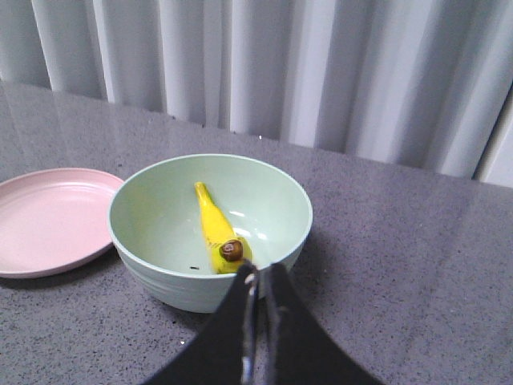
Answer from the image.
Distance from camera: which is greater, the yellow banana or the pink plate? pink plate
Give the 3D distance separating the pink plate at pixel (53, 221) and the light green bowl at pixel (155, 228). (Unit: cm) 14.7
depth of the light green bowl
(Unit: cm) 43.1
